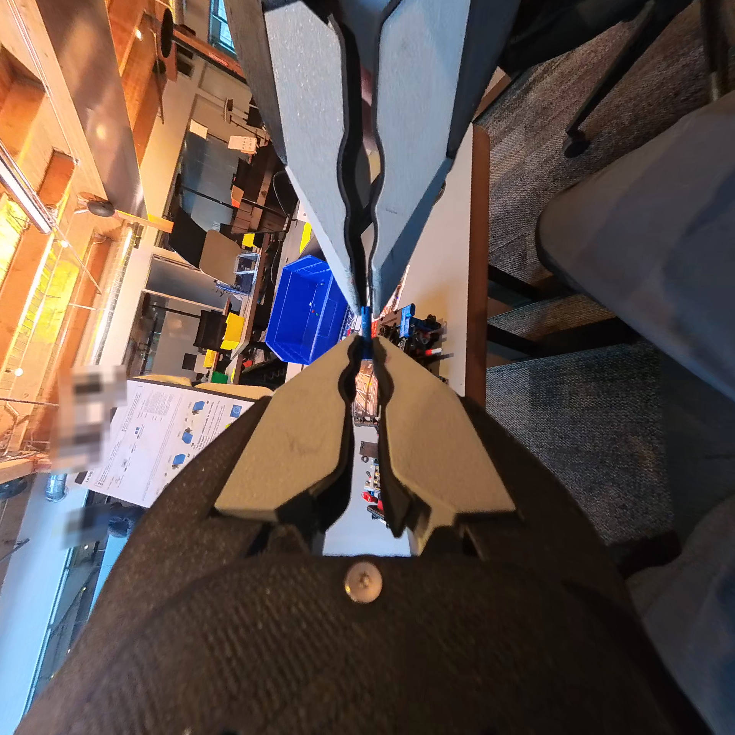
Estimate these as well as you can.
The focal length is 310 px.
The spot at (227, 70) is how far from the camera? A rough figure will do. about 460 centimetres
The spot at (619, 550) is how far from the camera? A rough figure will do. about 71 centimetres
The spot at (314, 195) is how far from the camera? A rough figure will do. about 12 centimetres
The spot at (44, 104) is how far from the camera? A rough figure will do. about 387 centimetres
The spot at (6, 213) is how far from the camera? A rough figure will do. about 395 centimetres
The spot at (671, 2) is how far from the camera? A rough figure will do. about 63 centimetres
